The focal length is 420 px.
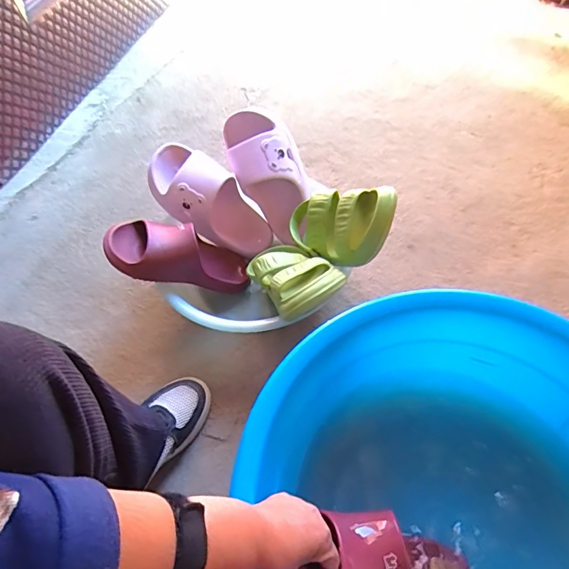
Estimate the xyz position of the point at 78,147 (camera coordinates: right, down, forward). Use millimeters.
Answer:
(-478, -317, 977)

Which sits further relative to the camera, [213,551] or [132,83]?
[132,83]

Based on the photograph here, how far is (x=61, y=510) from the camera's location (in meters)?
0.24

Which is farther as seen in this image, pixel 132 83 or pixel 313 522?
pixel 132 83

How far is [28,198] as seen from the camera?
902 mm

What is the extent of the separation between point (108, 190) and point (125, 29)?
0.65 metres

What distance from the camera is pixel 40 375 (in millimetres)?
274

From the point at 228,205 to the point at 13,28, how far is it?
631 mm

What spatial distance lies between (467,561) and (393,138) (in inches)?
31.43

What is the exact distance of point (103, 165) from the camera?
3.098ft

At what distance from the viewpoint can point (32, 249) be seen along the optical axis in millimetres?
823

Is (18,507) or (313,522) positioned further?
(313,522)

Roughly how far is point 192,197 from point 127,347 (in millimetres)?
269

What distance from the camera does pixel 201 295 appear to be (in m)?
0.71

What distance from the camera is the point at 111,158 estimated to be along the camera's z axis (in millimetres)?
956

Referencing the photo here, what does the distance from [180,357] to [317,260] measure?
281 millimetres

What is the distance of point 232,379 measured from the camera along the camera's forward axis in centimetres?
65.6

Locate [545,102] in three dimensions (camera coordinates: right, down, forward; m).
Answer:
(0.609, -0.426, 0.969)

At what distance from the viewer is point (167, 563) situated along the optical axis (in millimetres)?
272

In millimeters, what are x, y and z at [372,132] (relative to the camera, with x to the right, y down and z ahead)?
(200, -347, 950)

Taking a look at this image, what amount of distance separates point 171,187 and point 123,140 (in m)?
0.42

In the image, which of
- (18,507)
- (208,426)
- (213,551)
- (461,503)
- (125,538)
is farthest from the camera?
(208,426)

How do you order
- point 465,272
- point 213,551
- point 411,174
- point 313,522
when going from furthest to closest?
point 411,174
point 465,272
point 313,522
point 213,551
